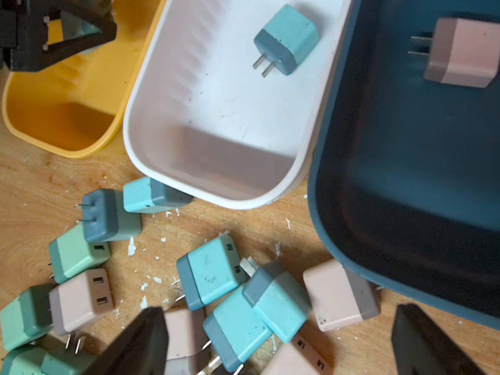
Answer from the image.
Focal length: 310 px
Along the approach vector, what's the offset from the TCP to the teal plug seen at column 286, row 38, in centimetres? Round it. 22 centimetres.
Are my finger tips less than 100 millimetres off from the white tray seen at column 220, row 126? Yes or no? No.
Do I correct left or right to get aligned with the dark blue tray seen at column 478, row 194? Right.
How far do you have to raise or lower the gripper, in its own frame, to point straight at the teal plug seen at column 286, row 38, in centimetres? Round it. 5 centimetres up.
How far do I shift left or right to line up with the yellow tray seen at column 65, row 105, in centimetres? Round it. 26 centimetres to the left.
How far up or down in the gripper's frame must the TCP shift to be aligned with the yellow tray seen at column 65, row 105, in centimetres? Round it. 3 centimetres down.
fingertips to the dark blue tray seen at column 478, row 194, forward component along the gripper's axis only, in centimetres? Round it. 13 centimetres.
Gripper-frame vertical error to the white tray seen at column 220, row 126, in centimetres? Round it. 3 centimetres down.
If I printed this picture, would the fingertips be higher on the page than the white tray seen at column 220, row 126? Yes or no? No.
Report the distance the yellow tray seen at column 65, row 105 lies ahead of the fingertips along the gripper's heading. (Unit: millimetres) 281 millimetres.
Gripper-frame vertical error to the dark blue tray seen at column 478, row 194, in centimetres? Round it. 4 centimetres down.
